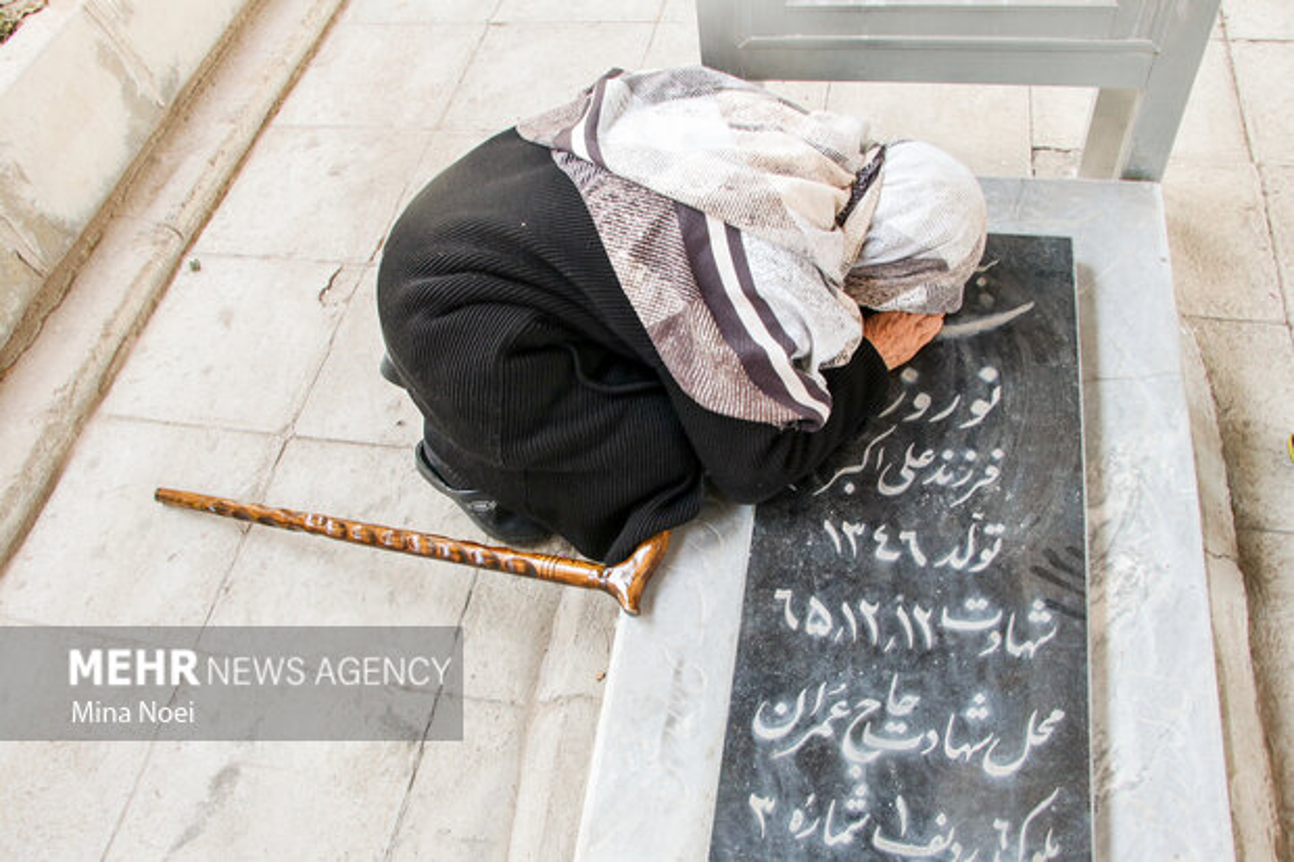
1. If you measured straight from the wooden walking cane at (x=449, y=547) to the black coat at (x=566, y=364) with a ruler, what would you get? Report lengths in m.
0.45 metres.
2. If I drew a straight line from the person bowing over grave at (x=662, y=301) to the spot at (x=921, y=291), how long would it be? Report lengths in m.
0.38 metres.
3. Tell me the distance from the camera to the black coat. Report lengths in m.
1.69 metres.
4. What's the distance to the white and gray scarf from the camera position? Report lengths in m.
1.58 metres.
